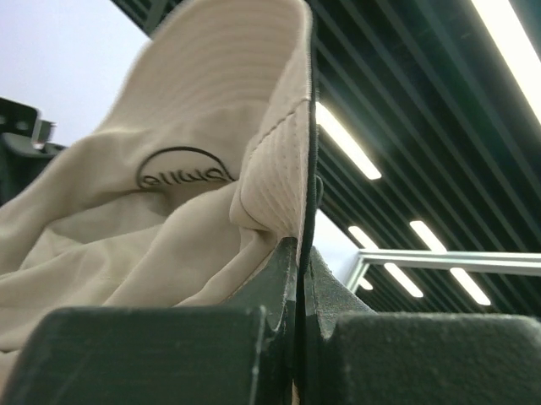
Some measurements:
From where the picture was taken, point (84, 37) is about seventy-one centimetres away.
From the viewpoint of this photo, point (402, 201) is two hundred fifty-eight centimetres away.
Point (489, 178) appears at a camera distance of two hundred six centimetres.
